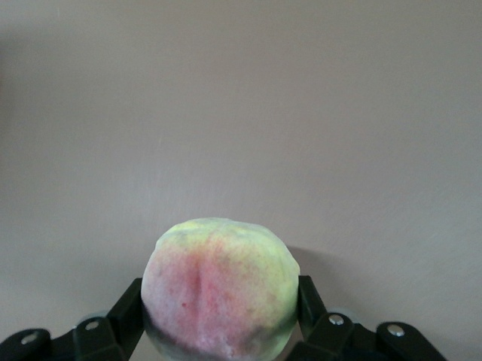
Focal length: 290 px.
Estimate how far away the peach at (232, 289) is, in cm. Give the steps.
True size ≈ 6.9 cm
Opposite edges: (141, 289), (297, 289)
Size in the image = 297 - 141 = 156 px
Depth = focal length * true size / size in the image = 290 * 6.9 / 156 = 12.8 cm
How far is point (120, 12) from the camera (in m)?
0.327
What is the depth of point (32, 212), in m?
0.275
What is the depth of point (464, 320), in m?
0.168
